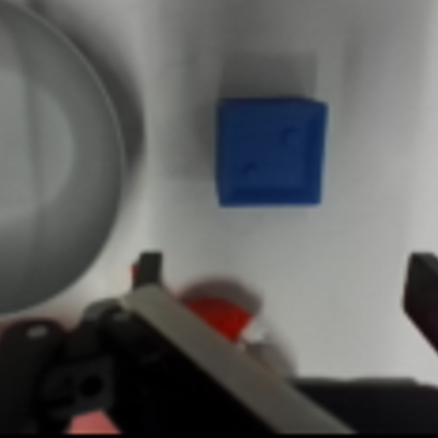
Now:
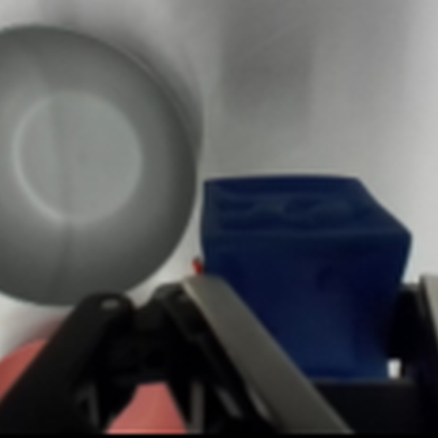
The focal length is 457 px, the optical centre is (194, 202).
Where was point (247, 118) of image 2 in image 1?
[192, 108]
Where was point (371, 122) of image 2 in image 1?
[330, 118]
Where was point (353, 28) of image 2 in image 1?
[312, 11]
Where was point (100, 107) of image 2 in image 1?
[24, 88]
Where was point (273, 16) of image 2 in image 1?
out of view
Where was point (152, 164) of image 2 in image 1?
[84, 156]
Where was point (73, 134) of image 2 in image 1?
out of view
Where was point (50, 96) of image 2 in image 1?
out of view
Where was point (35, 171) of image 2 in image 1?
out of view
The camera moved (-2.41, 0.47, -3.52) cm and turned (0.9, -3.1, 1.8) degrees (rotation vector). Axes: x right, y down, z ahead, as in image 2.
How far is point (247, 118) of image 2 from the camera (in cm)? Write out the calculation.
Same point in image 1: (192, 108)
Lens distortion: small
With the camera's turn undone = (192, 108) rotated by (-0.9, 3.1, -1.8) degrees = (214, 115)
Disparity in x = 214 - 247 = -33 px
Pixels from centre = 214 - 194 = 20 px
Depth = (focal length · move right - pixels from centre · move ahead) / disparity = (457 · (-2.41) - 20 · (-3.52)) / (-33) = (-1101.37 - (-70.4)) / (-33) = -1030.97 / (-33) = 31.2 cm
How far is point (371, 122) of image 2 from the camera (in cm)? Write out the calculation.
Same point in image 1: (330, 118)
Lens distortion: small
With the camera's turn undone = (330, 118) rotated by (-0.9, 3.1, -1.8) degrees = (354, 119)
Disparity in x = 354 - 371 = -17 px
Pixels from centre = 354 - 194 = 160 px
Depth = (focal length · move right - pixels from centre · move ahead) / disparity = (457 · (-2.41) - 160 · (-3.52)) / (-17) = (-1101.37 - (-563.2)) / (-17) = -538.17 / (-17) = 31.7 cm
